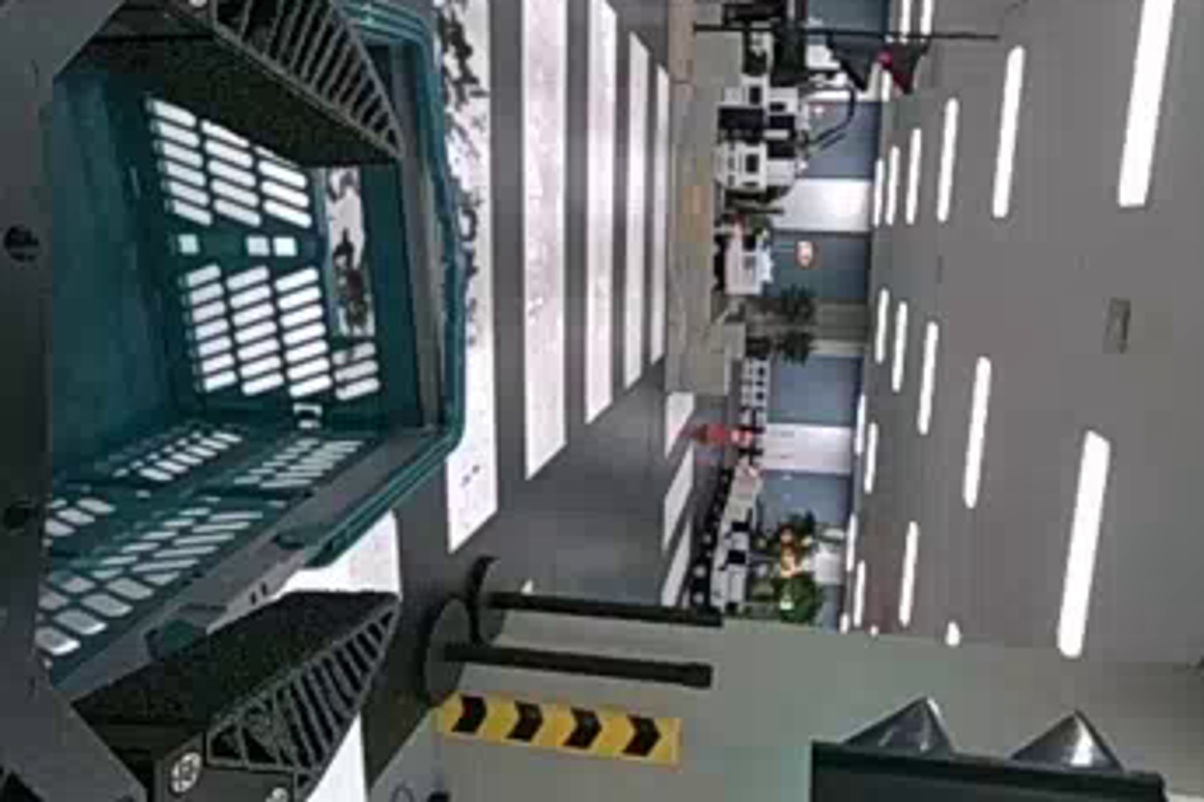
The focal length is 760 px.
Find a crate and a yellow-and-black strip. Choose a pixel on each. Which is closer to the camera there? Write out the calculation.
Crate: pixel (225, 330), depth ≈ 38.7 cm
Yellow-and-black strip: pixel (596, 733), depth ≈ 236.2 cm
Depths: 38.7 < 236.2
Answer: crate
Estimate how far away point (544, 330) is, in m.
3.323
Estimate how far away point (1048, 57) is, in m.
5.052
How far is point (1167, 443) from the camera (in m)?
3.226
